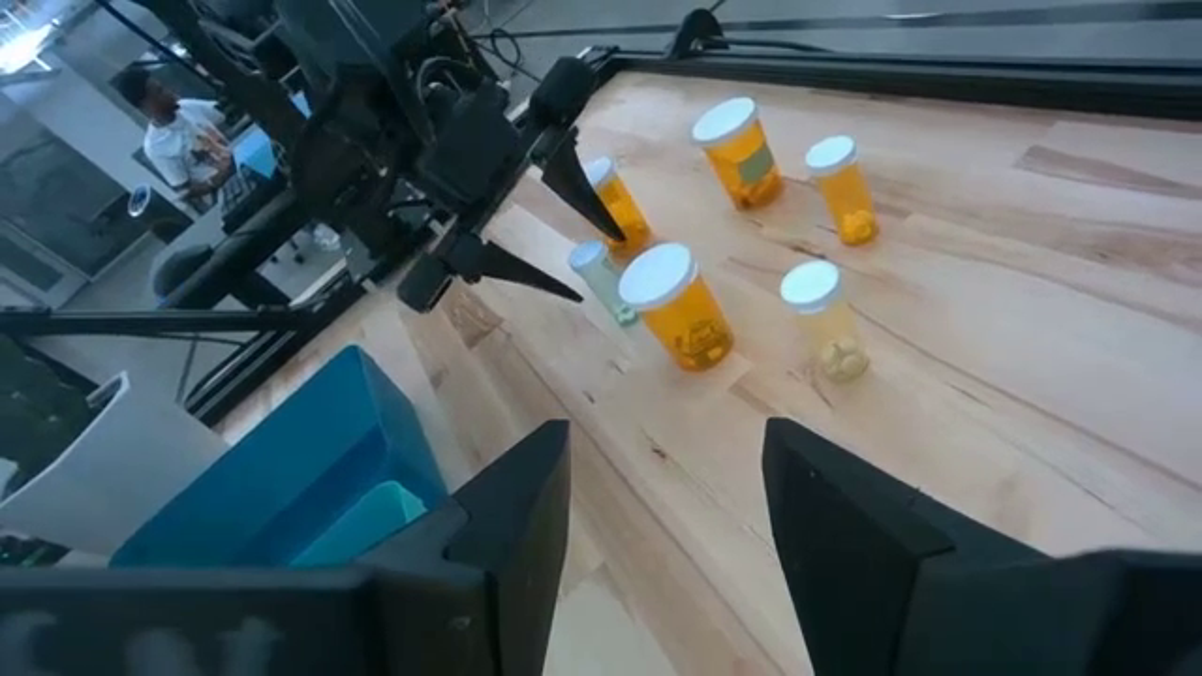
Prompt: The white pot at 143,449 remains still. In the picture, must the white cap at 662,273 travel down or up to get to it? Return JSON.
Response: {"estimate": "down"}

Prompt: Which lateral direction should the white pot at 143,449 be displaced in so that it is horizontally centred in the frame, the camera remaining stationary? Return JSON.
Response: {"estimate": "right"}

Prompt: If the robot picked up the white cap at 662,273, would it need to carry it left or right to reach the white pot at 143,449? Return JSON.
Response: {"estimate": "left"}

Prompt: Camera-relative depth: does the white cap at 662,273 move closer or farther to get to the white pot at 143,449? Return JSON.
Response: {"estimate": "farther"}

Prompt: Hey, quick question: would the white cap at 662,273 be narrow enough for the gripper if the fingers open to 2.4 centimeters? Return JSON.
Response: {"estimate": false}

